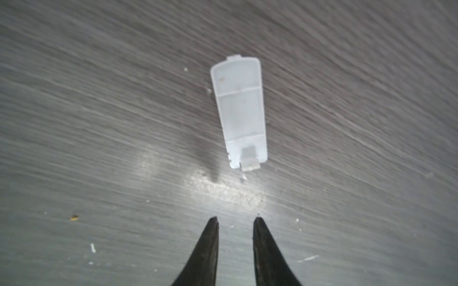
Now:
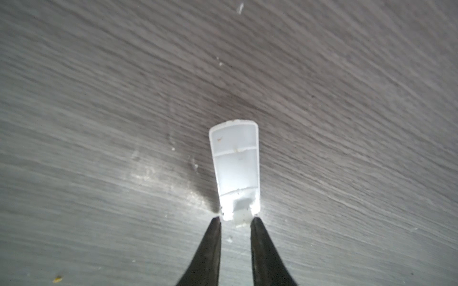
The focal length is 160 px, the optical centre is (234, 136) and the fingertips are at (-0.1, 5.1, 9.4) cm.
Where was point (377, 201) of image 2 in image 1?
[393, 140]
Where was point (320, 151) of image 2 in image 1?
[337, 77]
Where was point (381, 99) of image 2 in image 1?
[405, 13]
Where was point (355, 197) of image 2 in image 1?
[371, 135]
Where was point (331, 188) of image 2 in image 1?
[347, 123]
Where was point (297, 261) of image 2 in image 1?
[310, 207]
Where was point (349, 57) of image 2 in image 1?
out of view
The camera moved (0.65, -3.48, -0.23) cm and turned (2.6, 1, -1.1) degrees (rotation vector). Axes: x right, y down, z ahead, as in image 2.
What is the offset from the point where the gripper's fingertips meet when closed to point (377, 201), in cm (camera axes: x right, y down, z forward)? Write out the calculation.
Match in image 1: (393, 140)
Lens distortion: small
Without the rotation = (393, 140) rotated by (-2.6, -1, 1.1) degrees = (388, 150)
Disparity in y = 150 − 201 = -51 px
Pixels from centre = 150 − 136 = 14 px
Depth = (focal length × move down − pixels from centre × move ahead) ÷ disparity = (160 × (-3.48) − 14 × (-0.23)) ÷ (-51) = (-556.8 − (-3.22)) ÷ (-51) = -553.58 ÷ (-51) = 10.9 cm
Right of the camera ≈ 9.7 cm
Down from the camera ≈ 4.1 cm
Offset = (right, down, depth) − fingertips = (9.7, 4.1, 10.9) − (-0.1, 5.1, 9.4) = (9.8, -1.0, 1.5) cm
Is that point where the fingertips would close? no
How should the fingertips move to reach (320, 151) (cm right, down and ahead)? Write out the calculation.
Match in image 1: (337, 77)
Lens distortion: small
Without the rotation = (337, 77) rotated by (-2.6, -1, 1.1) degrees = (333, 88)
Disparity in y = 88 − 151 = -63 px
Pixels from centre = 88 − 136 = -48 px
Depth = (focal length × move down − pixels from centre × move ahead) ÷ disparity = (160 × (-3.48) − (-48) × (-0.23)) ÷ (-63) = (-556.8 − 11.04) ÷ (-63) = -567.84 ÷ (-63) = 9.0 cm
Right of the camera = (x − centre x) × depth ÷ focal length = (320 − 234) × 9.0 ÷ 160 = 4.8 cm
Down from the camera = (y − centre y) × depth ÷ focal length = (151 − 136) × 9.0 ÷ 160 = 0.8 cm
Offset = (right, down, depth) − fingertips = (4.8, 0.8, 9.0) − (-0.1, 5.1, 9.4) = (4.9, -4.3, -0.4) cm
Is that point where the fingertips would close? no
